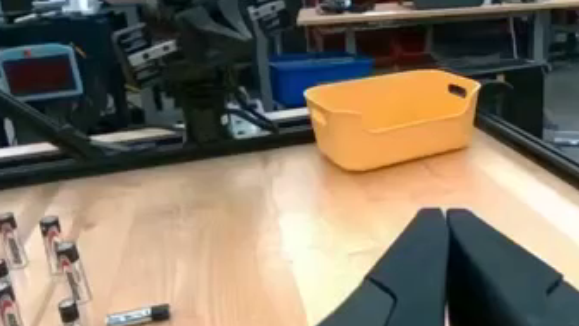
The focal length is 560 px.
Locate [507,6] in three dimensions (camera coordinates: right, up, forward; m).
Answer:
(1.181, 0.851, 2.844)

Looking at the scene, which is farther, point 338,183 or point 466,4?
point 466,4

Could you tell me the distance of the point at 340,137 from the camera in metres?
0.637

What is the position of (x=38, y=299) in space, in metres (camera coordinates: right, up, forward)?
(-0.192, -0.106, 0.486)

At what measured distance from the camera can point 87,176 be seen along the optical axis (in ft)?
2.431

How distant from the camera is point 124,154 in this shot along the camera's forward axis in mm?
745

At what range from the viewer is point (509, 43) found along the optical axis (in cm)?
322.7

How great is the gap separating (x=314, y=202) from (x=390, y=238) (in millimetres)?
114

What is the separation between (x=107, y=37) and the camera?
2.785m

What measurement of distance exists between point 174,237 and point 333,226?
0.490ft

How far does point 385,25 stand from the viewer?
2998mm

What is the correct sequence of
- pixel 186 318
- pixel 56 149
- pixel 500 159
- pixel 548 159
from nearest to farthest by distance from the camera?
pixel 186 318 < pixel 548 159 < pixel 500 159 < pixel 56 149

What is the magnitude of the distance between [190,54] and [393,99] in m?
0.316

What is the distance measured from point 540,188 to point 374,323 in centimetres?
54.5

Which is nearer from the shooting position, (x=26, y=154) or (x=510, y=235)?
(x=510, y=235)

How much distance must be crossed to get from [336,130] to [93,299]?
0.970ft

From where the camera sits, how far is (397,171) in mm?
638

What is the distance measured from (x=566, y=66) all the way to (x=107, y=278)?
466.7 centimetres

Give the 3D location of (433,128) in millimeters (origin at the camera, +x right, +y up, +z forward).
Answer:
(172, 41, 645)

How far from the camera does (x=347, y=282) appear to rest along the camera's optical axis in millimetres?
442

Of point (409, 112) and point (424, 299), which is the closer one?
point (424, 299)

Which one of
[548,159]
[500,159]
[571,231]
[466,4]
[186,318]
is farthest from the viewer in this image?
[466,4]

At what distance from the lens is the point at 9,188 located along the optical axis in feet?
2.406
